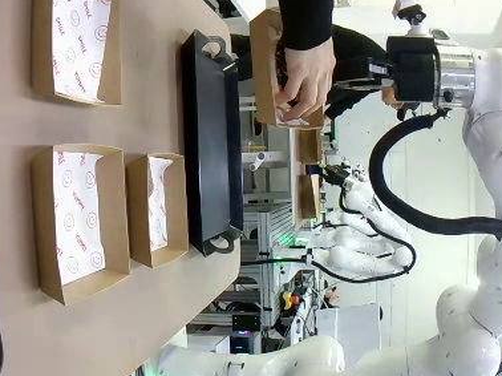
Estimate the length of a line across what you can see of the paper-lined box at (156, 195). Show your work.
True size ≈ 15.1 cm
Edges: (155, 154), (160, 265)
Size in pixels = sqrt((160 - 155)^2 + (265 - 154)^2) = 111 px
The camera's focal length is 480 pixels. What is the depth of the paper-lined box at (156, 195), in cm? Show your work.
Depth = focal length * true size / size in pixels = 480 * 15.1 / 111 = 65.3 cm
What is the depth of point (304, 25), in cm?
49.6
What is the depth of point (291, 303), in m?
2.770
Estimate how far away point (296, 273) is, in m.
2.779
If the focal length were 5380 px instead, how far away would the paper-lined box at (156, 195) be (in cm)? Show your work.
Depth = focal length * true size / size in pixels = 5380 * 15.1 / 111 = 731.9 cm
